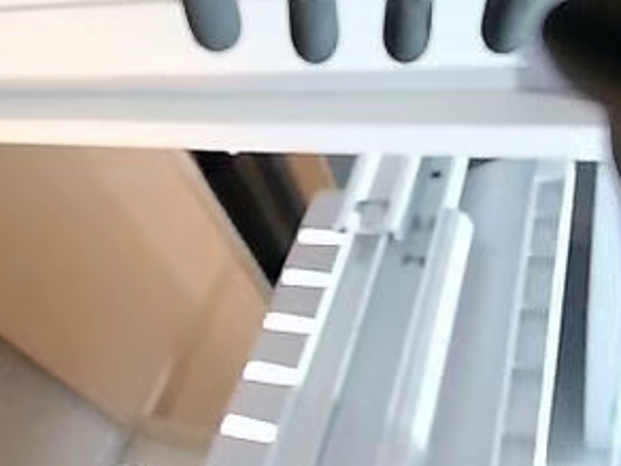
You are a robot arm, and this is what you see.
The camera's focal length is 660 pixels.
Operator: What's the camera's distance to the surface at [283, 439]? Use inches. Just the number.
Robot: 12.2
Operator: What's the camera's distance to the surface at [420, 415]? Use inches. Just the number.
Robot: 11.4
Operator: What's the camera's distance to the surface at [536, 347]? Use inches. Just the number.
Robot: 11.6
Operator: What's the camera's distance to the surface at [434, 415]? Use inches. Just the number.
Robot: 11.6
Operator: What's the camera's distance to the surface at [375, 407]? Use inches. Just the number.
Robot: 11.9
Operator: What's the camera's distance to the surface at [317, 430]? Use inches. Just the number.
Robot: 12.0
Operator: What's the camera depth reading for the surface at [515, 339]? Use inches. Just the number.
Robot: 11.9
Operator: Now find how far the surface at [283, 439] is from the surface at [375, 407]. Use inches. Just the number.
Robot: 1.8
